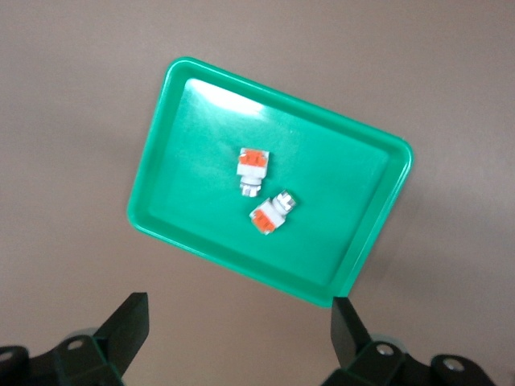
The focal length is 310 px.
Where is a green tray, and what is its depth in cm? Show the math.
Location: (344, 169)
Edges: (148, 137), (379, 229)
Span in pixels = sqrt((379 - 148)^2 + (229 - 137)^2) = 249 px
Actual span: about 33.2 cm
Distance = focal length * actual span / span in pixels = 310 * 33.2 / 249 = 41.3 cm
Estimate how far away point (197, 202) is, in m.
0.459
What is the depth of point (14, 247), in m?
0.511
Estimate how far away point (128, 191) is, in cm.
46.7
